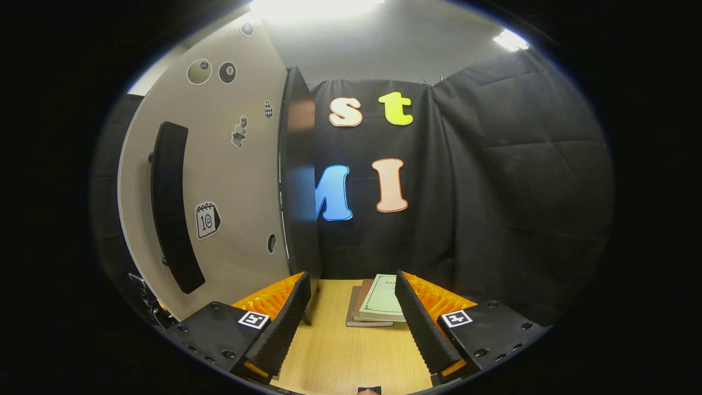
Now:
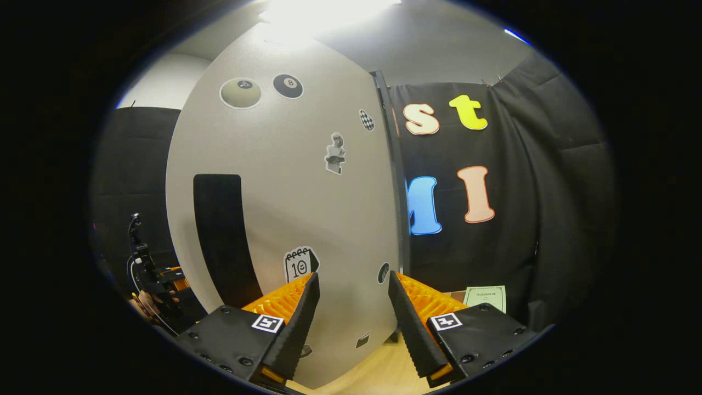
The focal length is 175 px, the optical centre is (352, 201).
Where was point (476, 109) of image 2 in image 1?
[405, 106]
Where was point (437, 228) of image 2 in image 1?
[348, 215]
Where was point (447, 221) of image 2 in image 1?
[358, 209]
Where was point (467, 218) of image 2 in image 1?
[379, 207]
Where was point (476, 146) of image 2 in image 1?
[396, 140]
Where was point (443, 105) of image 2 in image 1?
[372, 100]
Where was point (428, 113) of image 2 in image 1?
[354, 107]
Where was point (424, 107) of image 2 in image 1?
[352, 101]
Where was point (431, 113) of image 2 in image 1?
[357, 107]
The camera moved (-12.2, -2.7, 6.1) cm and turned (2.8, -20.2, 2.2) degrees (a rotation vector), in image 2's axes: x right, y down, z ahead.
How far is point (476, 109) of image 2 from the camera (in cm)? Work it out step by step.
Same point in image 1: (405, 106)
Lens distortion: too large to triangulate
Depth by eye: about 66.8 cm
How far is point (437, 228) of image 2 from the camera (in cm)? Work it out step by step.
Same point in image 1: (348, 215)
Lens distortion: too large to triangulate
Depth by eye: about 76.3 cm
